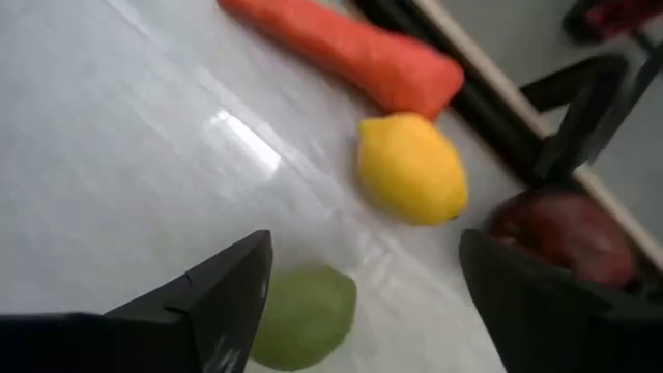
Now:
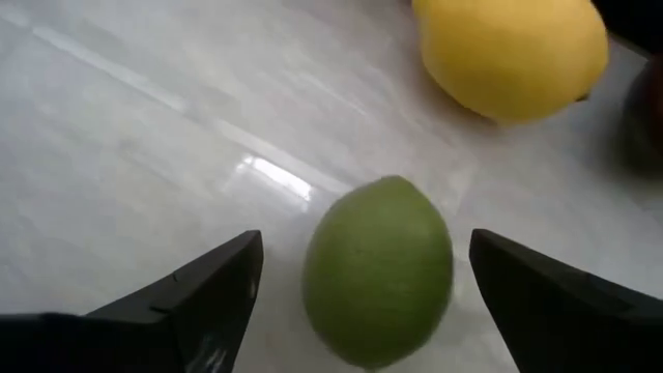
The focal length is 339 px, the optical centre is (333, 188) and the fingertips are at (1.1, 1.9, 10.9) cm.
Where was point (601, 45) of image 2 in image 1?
[464, 194]
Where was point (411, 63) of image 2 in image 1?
[352, 156]
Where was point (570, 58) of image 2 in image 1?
[444, 199]
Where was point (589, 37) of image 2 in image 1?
[458, 188]
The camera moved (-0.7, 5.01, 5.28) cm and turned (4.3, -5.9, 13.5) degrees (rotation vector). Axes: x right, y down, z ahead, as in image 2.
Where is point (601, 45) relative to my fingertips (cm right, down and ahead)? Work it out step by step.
In image 1: (464, 194)
Lens distortion: small
Corrected for the turn = (464, 194) rotated by (-4.3, 5.9, -13.5) degrees = (506, 184)
Disparity in y = 184 - 45 = 139 px
Pixels from centre = 184 - 188 = -4 px
Depth = (focal length * move down - pixels from centre * move ahead) / disparity = (339 * 5.01 - (-4) * 5.28) / 139 = (1698.39 - (-21.12)) / 139 = 1719.51 / 139 = 12.4 cm
Right of the camera = (x - centre x) * depth / focal length = (601 - 333) * 12.4 / 339 = 9.8 cm
Down from the camera = (y - centre y) * depth / focal length = (45 - 188) * 12.4 / 339 = -5.2 cm
From the fingertips = (right, down, depth) - fingertips = (9.8, -5.2, 12.4) - (1.1, 1.9, 10.9) = (8.7, -7.1, 1.5) cm
Would the fingertips close on that exact spot? no
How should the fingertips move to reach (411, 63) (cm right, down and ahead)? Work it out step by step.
In image 1: (352, 156)
Lens distortion: small
Corrected for the turn = (352, 156) rotated by (-4.3, 5.9, -13.5) degrees = (382, 173)
Disparity in y = 173 - 63 = 110 px
Pixels from centre = 173 - 188 = -15 px
Depth = (focal length * move down - pixels from centre * move ahead) / disparity = (339 * 5.01 - (-15) * 5.28) / 110 = (1698.39 - (-79.2)) / 110 = 1777.59 / 110 = 16.2 cm
Right of the camera = (x - centre x) * depth / focal length = (411 - 333) * 16.2 / 339 = 3.7 cm
Down from the camera = (y - centre y) * depth / focal length = (63 - 188) * 16.2 / 339 = -6.0 cm
From the fingertips = (right, down, depth) - fingertips = (3.7, -6.0, 16.2) - (1.1, 1.9, 10.9) = (2.6, -7.9, 5.3) cm
Would the fingertips close on that exact spot? no
